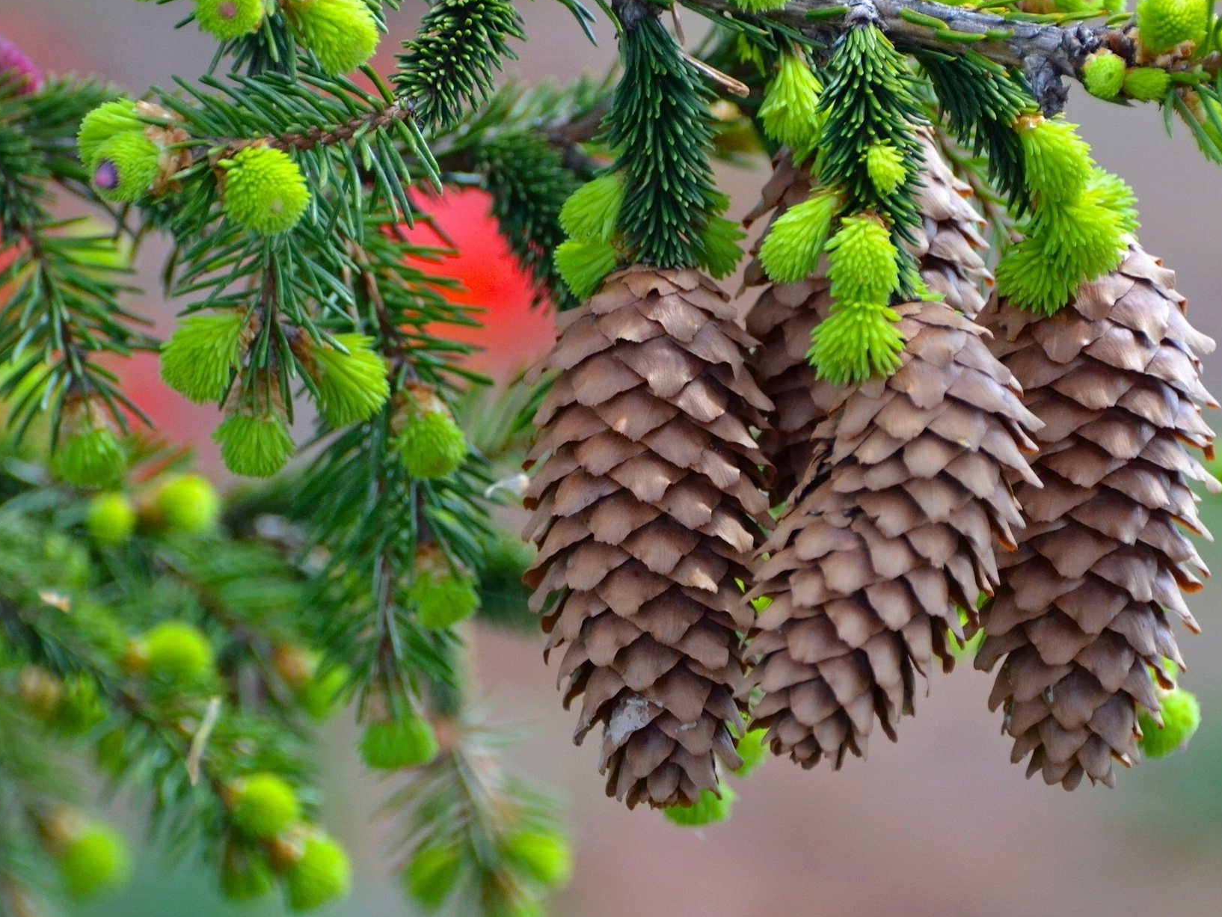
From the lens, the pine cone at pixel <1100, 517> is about 34.8 cm away.
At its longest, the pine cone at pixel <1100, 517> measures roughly 10.0 cm.
